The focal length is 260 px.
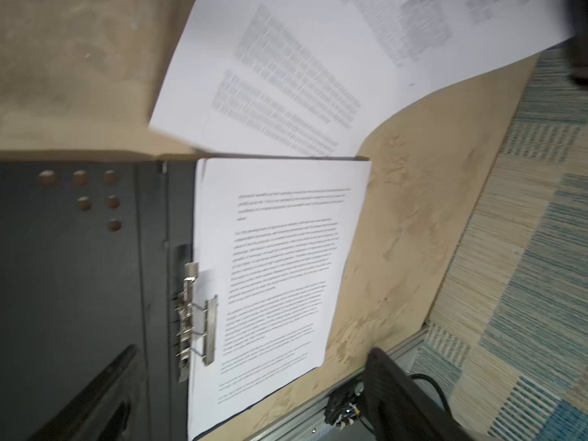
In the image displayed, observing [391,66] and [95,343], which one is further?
[391,66]

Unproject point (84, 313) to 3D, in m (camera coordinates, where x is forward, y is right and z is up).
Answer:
(0.161, -0.144, -0.060)

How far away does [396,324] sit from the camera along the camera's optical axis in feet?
1.913

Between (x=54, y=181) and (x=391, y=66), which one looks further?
(x=391, y=66)

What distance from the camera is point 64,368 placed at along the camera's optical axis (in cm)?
16.4

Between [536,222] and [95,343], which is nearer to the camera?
[95,343]

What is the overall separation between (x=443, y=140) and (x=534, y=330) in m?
0.480

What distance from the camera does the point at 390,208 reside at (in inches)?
15.39

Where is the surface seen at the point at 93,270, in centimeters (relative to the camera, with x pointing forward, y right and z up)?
(15.6, -13.3, -3.1)

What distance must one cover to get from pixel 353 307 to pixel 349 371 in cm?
15.7

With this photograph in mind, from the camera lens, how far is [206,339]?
0.699ft

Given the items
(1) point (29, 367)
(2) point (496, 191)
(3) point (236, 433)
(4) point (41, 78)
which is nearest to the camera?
(4) point (41, 78)

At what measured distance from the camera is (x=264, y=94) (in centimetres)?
19.6

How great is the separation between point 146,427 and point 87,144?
245 millimetres

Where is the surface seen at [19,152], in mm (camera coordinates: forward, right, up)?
(116, -142, 33)

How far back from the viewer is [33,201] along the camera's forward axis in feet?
0.408

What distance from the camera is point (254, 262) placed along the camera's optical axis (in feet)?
0.815

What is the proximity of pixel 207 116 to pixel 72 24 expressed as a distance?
0.263ft

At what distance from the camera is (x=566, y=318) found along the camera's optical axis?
58.8 centimetres

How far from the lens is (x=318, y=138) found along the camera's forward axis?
249 mm

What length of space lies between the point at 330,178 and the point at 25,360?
10.92 inches

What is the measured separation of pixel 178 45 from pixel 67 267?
14.6 centimetres

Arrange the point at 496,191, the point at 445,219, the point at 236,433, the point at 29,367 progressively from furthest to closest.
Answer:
the point at 496,191 → the point at 445,219 → the point at 236,433 → the point at 29,367
